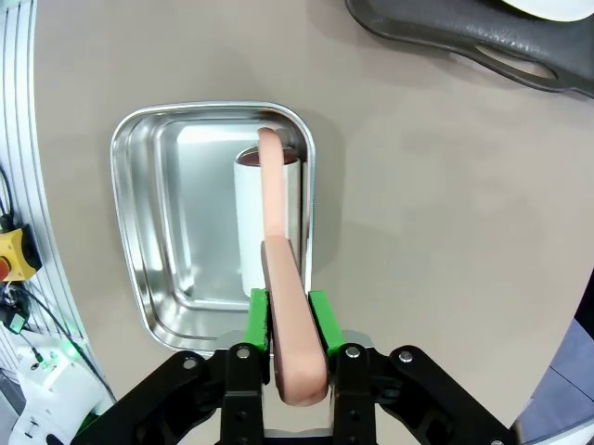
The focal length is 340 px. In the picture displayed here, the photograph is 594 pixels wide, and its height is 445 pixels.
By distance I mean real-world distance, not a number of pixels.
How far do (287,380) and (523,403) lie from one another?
48.7 cm

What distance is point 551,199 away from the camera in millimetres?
256

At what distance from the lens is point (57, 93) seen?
0.218 meters

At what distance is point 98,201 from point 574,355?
2325 millimetres

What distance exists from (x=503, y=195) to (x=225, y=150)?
23.4 cm

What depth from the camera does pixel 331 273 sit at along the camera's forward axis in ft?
0.927

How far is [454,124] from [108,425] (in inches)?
10.77

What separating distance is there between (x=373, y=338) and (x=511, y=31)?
1.006ft

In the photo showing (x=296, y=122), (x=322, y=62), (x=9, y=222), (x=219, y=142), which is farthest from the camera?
(x=9, y=222)

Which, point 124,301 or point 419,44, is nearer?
point 419,44

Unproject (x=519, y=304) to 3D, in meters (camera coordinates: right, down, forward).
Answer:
(0.237, 0.081, 0.302)

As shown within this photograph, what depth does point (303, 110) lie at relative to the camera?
0.233 m

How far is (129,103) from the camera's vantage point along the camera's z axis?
0.227 m

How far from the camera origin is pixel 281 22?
0.208 meters

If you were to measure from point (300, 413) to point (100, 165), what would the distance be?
0.336 meters

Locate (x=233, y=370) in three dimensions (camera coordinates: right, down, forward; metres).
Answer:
(-0.020, 0.044, 0.098)

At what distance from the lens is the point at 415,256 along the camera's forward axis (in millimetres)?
277

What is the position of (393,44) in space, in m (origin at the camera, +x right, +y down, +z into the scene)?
(0.069, -0.134, 0.212)

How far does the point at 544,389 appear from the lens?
1.533 m

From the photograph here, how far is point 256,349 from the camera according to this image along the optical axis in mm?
109

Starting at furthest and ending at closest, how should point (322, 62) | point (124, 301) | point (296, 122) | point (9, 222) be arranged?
point (9, 222), point (124, 301), point (322, 62), point (296, 122)

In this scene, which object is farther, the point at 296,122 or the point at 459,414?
the point at 296,122

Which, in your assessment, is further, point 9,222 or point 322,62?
point 9,222
